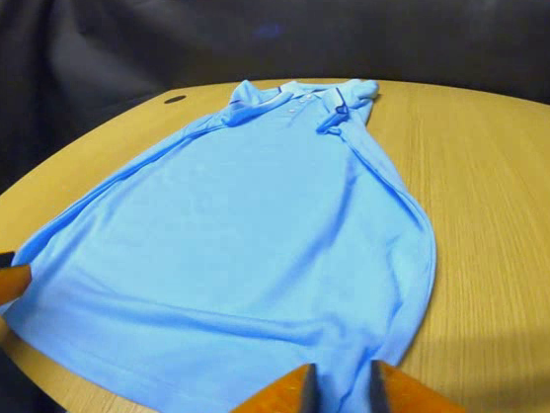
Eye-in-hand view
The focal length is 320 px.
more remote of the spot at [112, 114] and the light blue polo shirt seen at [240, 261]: the spot at [112, 114]
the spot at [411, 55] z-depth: 57.4 centimeters
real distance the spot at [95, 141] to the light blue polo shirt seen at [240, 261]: 52.1 centimeters
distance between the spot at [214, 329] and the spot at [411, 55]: 69.1 centimeters
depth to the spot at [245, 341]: 16.3 centimeters
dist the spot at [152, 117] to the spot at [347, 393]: 64.4 centimeters
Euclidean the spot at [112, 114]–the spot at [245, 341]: 84.7 centimeters
